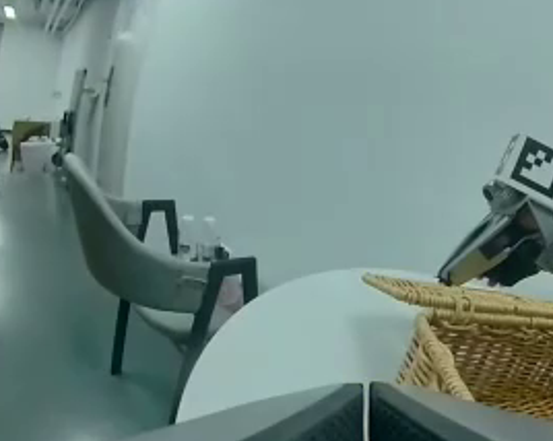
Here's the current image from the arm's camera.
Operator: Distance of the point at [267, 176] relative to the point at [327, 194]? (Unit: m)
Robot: approximately 0.26 meters
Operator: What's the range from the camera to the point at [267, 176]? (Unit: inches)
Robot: approximately 40 inches
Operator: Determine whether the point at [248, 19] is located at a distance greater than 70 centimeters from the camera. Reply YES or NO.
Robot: YES
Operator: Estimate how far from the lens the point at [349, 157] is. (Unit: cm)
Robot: approximately 78 centimeters
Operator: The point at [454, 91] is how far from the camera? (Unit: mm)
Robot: approximately 568 millimeters
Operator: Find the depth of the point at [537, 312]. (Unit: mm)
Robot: approximately 176 millimeters
